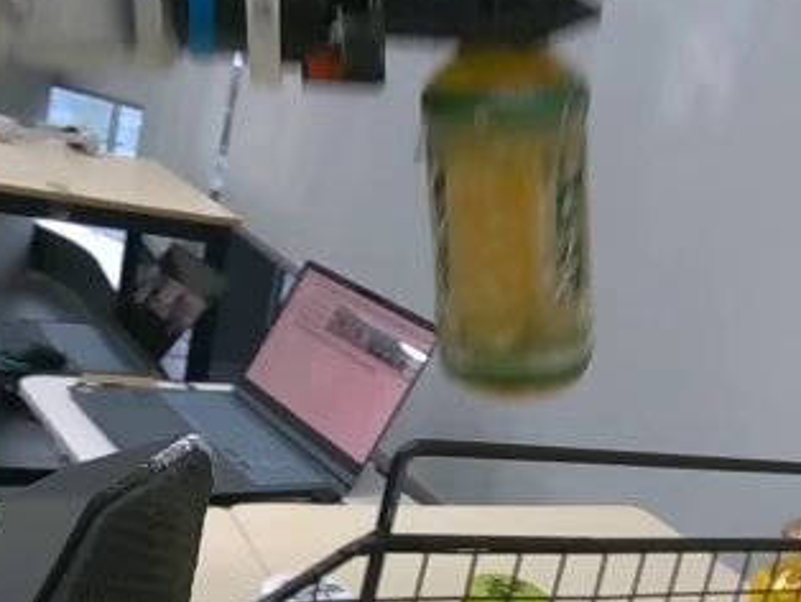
Checking the laptop seen at (297, 432) against the bottle seen at (506, 108), the farther from the camera turns out to be the laptop.
The width across the bottle seen at (506, 108) works out to 5.2 cm.
Measured along its longest side, the bottle seen at (506, 108) is about 11.1 cm.
The 3D distance between the bottle seen at (506, 108) and the laptop seen at (297, 432) comes to 83.5 cm.
